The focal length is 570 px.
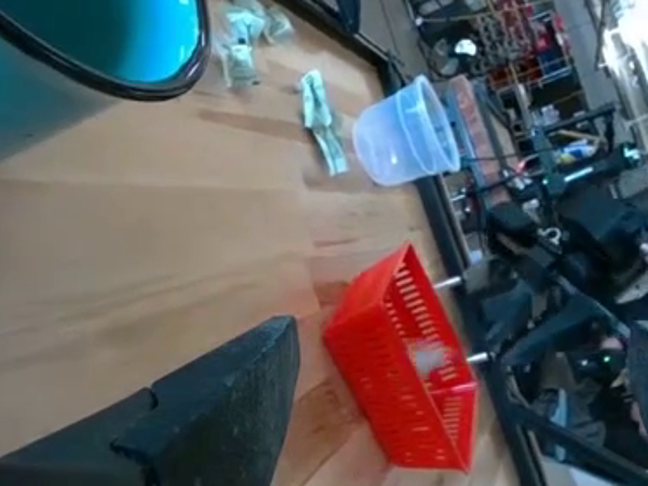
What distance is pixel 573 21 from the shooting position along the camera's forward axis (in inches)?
148.13

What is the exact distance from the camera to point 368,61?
2.467ft

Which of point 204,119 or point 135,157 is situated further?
point 204,119

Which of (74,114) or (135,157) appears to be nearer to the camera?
(74,114)

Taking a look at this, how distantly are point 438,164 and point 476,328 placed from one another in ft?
0.870

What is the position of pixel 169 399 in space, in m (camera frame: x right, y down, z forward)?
(-0.019, 0.020, 0.075)

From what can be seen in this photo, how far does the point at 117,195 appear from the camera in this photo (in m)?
0.284

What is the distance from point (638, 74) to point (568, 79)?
18.66 inches

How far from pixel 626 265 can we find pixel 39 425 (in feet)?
1.221

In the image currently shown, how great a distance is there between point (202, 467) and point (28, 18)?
8.10 inches

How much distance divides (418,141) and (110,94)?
454 millimetres

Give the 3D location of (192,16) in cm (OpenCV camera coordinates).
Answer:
(-4.3, -7.6, 20.0)

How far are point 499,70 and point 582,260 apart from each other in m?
4.003

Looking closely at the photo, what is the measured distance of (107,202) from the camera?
277 mm

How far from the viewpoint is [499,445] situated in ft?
2.278

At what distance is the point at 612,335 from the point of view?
40.4cm

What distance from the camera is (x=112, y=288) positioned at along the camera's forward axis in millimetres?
262

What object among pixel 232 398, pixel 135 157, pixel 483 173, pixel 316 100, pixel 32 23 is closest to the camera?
pixel 232 398

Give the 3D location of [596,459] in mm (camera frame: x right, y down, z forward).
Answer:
(364, 292, 703)

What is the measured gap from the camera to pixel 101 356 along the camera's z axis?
24.6cm

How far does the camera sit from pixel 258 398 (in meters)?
0.087

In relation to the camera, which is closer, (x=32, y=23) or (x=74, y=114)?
(x=74, y=114)

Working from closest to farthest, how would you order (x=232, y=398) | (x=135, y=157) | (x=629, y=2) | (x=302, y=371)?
(x=232, y=398) → (x=135, y=157) → (x=302, y=371) → (x=629, y=2)
